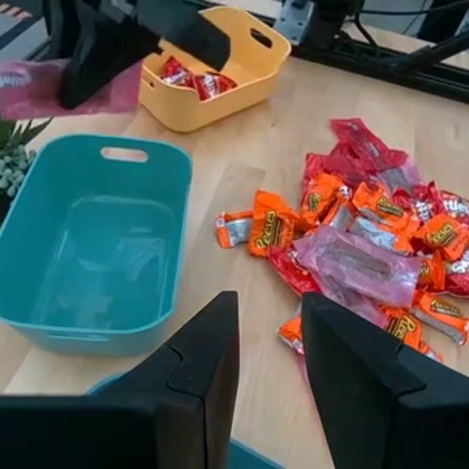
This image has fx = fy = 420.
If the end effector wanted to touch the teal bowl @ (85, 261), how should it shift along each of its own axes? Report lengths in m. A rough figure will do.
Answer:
left: 0.16 meters, down: 0.11 meters, forward: 0.28 meters
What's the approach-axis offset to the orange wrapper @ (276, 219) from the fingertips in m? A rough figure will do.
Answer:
0.32 meters
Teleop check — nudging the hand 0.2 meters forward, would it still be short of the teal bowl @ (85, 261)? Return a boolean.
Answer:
true
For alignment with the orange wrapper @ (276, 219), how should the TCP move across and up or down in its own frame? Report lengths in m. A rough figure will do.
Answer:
right: 0.03 meters, down: 0.08 meters
